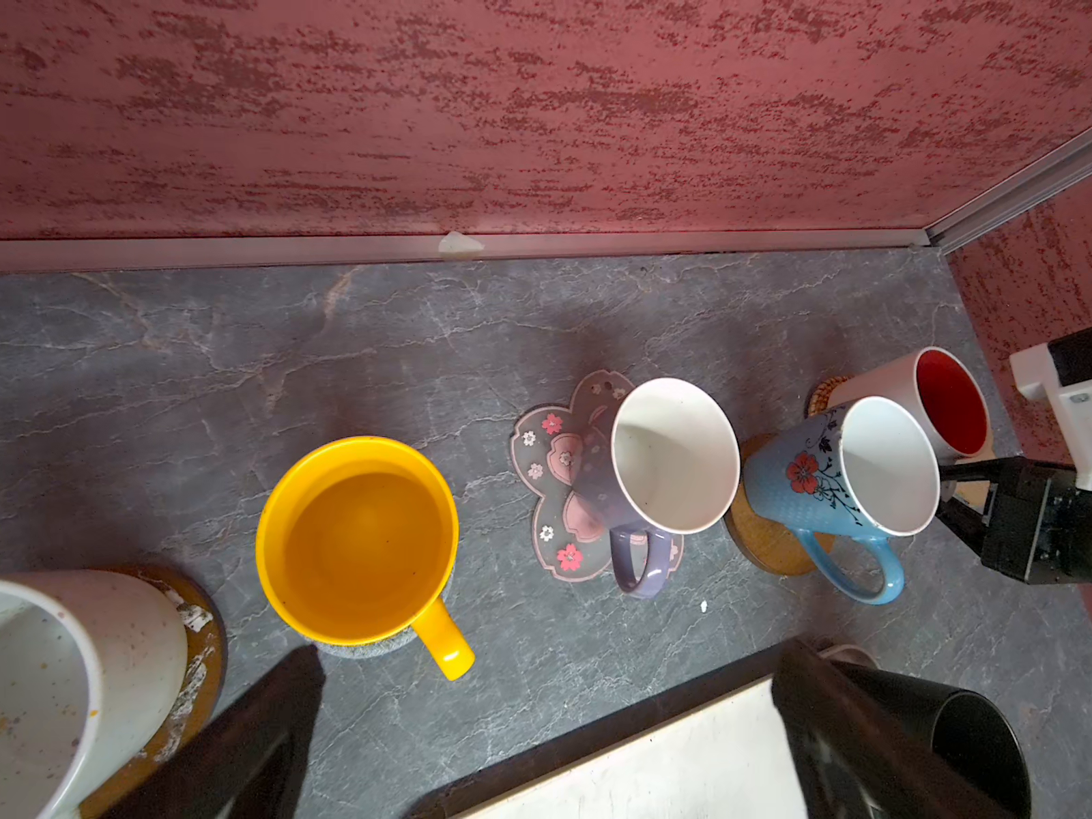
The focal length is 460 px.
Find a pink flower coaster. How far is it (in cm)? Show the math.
Location: (568, 536)
Edges: (551, 572), (575, 390)
Size in the image = √((575 − 551)² + (572 − 390)²) = 184 px
Real size ≈ 12.8 cm
Depth = focal length × real size / size in the image = 460 × 12.8 / 184 = 32.0 cm
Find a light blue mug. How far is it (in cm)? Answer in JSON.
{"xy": [841, 476], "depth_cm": 27.5}
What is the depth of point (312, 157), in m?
0.283
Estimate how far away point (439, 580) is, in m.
0.203
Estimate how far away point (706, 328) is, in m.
0.419
